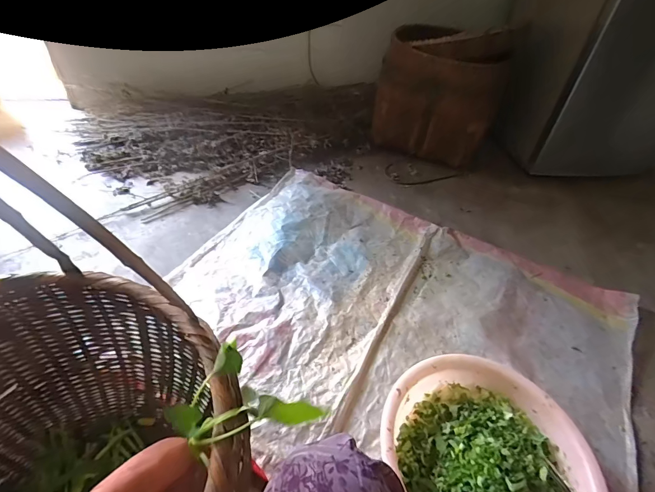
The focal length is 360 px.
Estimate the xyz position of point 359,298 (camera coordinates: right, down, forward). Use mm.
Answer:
(86, 140, 969)

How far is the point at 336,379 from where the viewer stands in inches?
31.59

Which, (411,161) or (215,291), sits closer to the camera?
(215,291)

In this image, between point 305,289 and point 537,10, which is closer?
point 305,289

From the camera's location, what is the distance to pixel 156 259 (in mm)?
1021

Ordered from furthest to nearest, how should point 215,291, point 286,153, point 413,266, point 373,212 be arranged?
point 286,153, point 373,212, point 413,266, point 215,291

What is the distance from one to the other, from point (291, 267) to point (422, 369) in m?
0.467

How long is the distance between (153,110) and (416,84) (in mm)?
1061

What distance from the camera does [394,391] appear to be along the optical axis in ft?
2.224

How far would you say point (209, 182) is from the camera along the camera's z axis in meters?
1.245

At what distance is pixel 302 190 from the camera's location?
4.025ft

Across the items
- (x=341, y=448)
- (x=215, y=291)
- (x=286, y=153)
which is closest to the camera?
(x=341, y=448)

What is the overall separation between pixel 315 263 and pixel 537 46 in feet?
3.950

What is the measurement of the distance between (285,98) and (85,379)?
1.281 meters

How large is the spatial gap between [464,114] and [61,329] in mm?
1322

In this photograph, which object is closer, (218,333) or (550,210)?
(218,333)

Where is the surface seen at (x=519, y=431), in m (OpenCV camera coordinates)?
(0.363, 0.349, 0.681)

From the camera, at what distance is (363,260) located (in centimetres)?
106.0

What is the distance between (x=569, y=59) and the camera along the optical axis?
1.219 meters

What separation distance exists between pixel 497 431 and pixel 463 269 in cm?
49.1

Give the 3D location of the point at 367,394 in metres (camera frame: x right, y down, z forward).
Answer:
(0.087, 0.324, 0.787)

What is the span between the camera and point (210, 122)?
57.84 inches

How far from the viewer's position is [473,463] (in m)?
0.615
